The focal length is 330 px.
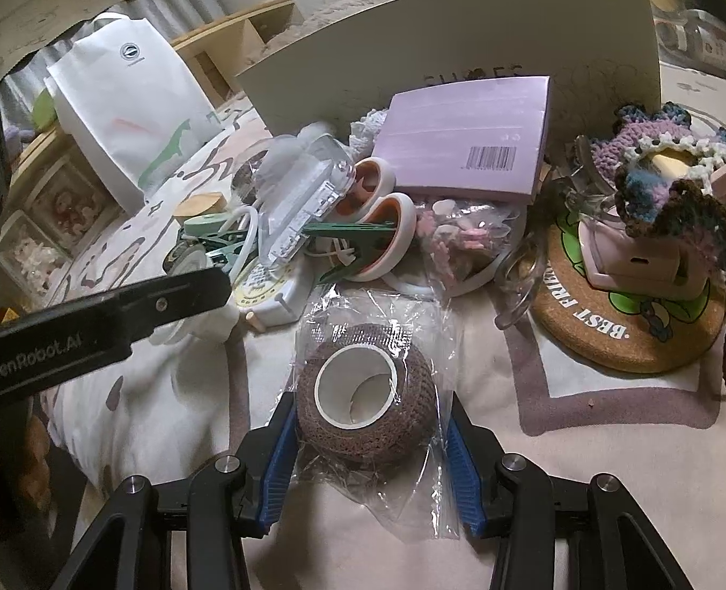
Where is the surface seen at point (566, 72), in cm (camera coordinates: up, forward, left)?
(13.1, 13.2, -11.6)

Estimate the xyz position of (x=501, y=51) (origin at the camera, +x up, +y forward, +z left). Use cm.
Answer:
(14.3, 14.2, -7.9)

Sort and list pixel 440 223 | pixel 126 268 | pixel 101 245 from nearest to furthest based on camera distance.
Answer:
1. pixel 440 223
2. pixel 126 268
3. pixel 101 245

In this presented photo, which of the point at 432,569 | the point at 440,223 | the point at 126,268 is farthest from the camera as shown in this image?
the point at 126,268

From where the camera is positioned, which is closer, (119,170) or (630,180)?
(630,180)

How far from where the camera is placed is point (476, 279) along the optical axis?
12.9 cm

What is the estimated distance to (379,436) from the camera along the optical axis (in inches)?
3.59

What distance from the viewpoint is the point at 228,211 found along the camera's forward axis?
12.10 inches

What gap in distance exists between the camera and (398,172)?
15.5cm

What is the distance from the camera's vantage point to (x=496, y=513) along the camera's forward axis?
0.193ft

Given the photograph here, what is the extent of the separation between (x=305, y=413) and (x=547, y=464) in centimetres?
7.9

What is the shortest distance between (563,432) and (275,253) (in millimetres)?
159

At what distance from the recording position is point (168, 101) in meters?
0.485

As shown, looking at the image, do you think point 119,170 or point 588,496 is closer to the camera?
point 588,496

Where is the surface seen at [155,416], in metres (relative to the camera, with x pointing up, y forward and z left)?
(-0.069, 0.156, 0.122)

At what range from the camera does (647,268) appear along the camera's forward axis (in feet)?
0.273

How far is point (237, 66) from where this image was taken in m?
0.972

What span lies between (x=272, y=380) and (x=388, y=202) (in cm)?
9.7

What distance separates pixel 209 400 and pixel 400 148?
0.526 ft

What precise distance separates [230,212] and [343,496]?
0.286m

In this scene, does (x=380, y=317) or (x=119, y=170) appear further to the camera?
(x=119, y=170)

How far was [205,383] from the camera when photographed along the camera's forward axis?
0.515 ft

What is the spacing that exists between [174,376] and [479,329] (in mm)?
171
